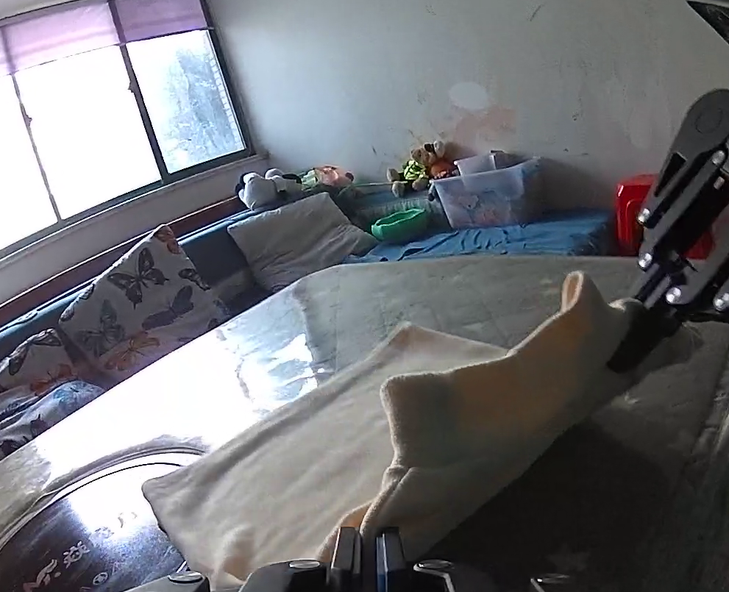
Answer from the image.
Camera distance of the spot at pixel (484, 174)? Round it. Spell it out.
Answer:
Two hundred twenty-four centimetres
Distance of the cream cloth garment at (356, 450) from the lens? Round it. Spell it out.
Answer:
Thirty-five centimetres
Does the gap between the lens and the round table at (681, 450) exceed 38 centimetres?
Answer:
No
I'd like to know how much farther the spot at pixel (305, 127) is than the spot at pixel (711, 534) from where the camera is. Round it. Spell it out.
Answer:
Three hundred centimetres
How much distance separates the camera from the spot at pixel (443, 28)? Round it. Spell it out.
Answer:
Two hundred thirty-six centimetres
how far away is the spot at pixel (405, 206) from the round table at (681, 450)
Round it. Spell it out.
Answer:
Two hundred forty-nine centimetres
